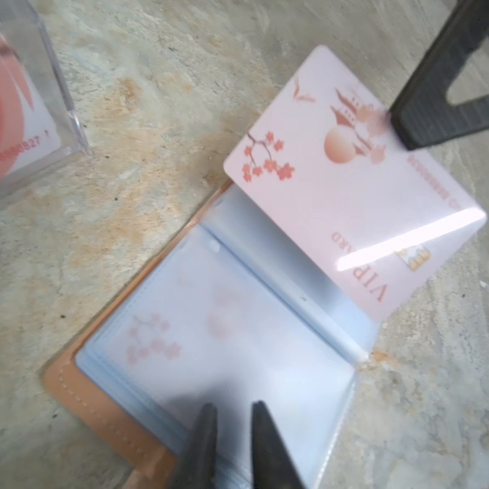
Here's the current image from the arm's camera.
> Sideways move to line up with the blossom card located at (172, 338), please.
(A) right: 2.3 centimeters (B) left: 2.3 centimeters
B
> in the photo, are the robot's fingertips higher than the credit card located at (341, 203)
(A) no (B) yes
A
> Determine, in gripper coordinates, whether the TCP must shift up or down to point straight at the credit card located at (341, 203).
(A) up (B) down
A
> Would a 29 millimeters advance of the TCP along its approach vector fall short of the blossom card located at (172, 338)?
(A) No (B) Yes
A
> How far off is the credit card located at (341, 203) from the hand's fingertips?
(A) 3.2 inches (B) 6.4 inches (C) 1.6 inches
A
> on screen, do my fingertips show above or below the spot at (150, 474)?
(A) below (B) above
B
